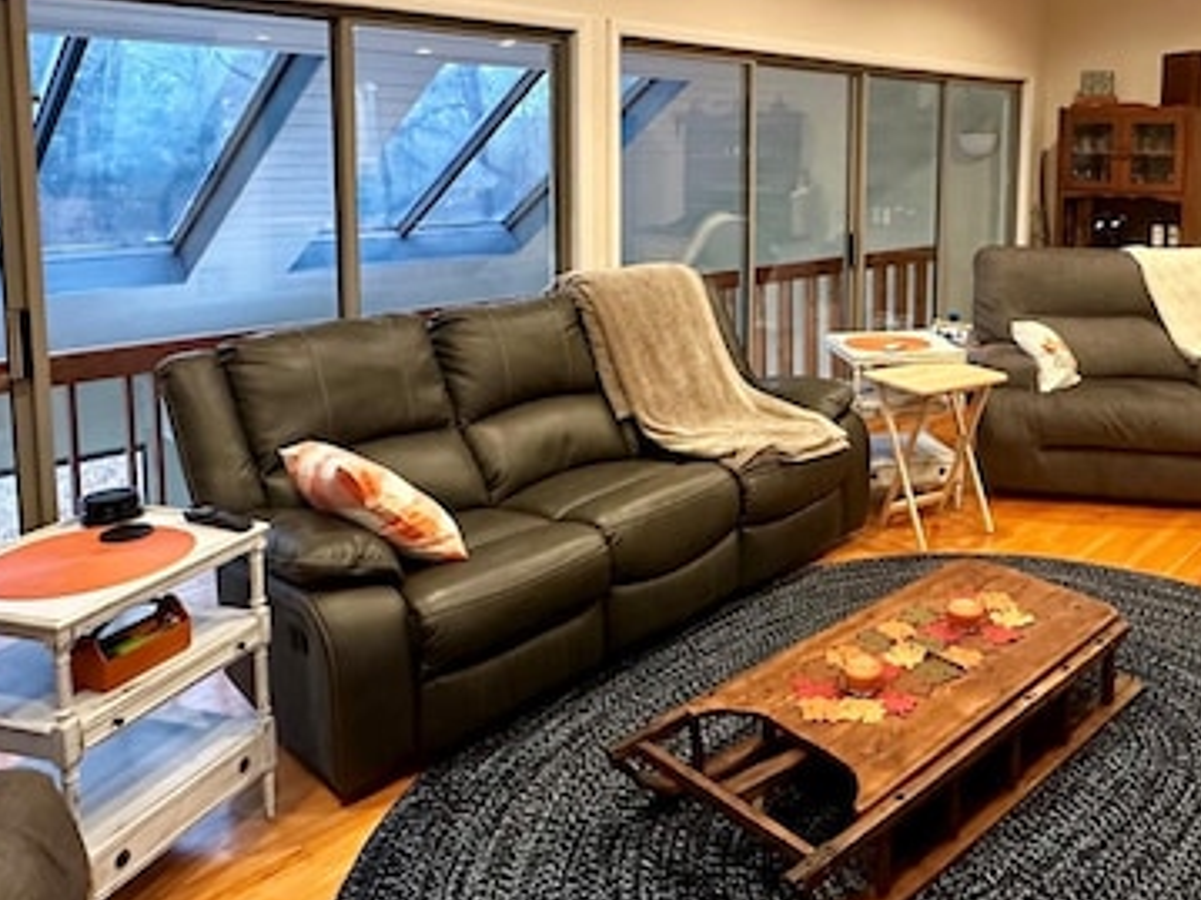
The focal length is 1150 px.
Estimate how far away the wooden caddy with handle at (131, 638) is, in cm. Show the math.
Edges: (72, 677), (189, 613)
Physical size ≈ 26.6 cm
Apparent size = √((189 − 72)² + (677 − 613)²) = 133 px
Depth = focal length × physical size / apparent size = 1150 × 26.6 / 133 = 230.0 cm
